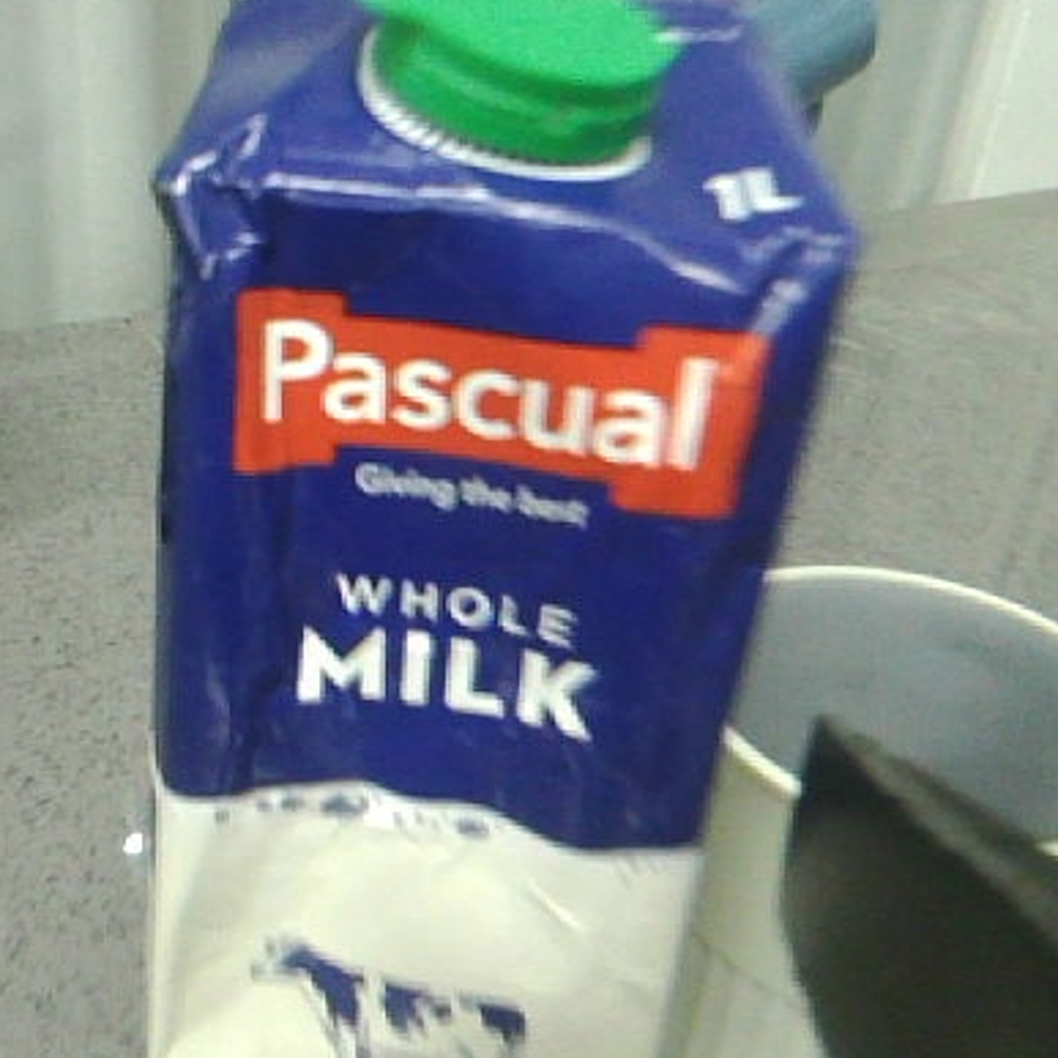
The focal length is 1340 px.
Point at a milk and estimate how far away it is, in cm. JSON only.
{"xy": [493, 567], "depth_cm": 14.7}
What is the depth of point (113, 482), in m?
0.48
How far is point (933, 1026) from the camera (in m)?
0.08
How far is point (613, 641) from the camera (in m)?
0.15
